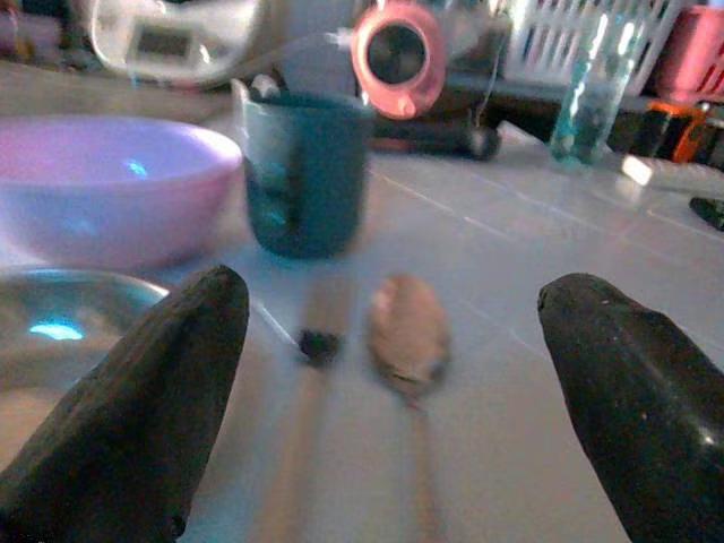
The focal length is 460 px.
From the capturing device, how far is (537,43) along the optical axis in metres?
0.60

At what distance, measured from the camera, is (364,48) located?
593mm

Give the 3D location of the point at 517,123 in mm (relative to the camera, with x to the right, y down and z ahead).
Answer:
(231, -211, 681)

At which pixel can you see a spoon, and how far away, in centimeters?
[406, 333], 21.5 centimeters

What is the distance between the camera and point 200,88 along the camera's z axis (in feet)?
2.27

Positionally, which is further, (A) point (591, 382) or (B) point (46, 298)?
(B) point (46, 298)

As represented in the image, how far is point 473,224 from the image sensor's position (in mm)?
355

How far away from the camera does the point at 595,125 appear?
1.831 feet

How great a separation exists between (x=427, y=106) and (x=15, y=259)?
51.7 centimetres

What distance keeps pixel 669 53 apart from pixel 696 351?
2.334ft

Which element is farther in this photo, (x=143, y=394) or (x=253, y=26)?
(x=253, y=26)

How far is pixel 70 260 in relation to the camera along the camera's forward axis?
20.8cm

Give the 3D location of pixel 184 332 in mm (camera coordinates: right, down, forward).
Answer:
(-28, 10, 71)

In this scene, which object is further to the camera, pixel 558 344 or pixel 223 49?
pixel 223 49

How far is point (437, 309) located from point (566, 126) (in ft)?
1.46

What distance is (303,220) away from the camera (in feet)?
0.83

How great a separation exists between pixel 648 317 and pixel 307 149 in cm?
18.9

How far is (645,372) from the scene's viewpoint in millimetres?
67
